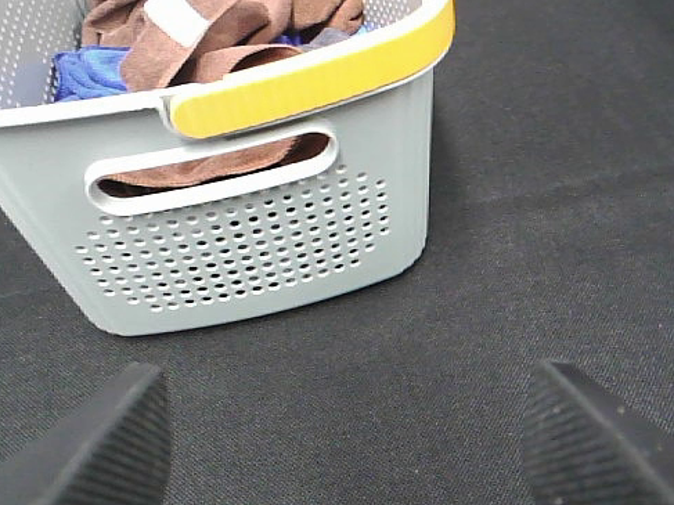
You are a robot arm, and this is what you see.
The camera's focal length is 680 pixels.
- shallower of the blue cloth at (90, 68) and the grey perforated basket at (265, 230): The grey perforated basket.
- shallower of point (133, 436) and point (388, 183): Point (133, 436).
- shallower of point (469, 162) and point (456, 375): Point (456, 375).
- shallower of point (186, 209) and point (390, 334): Point (186, 209).
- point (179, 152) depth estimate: 326 millimeters.
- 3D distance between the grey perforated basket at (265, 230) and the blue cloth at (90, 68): 216 millimeters.
